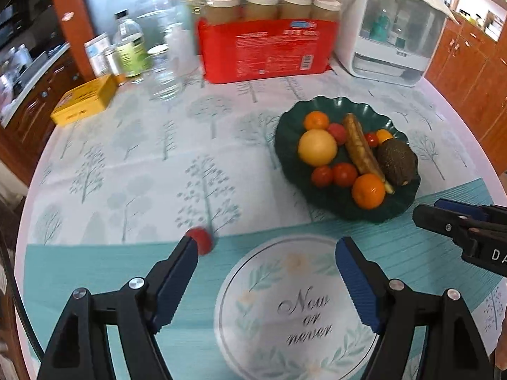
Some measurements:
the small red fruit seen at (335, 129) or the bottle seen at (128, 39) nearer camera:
The small red fruit.
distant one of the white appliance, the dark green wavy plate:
The white appliance.
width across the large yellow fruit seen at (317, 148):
5 centimeters.
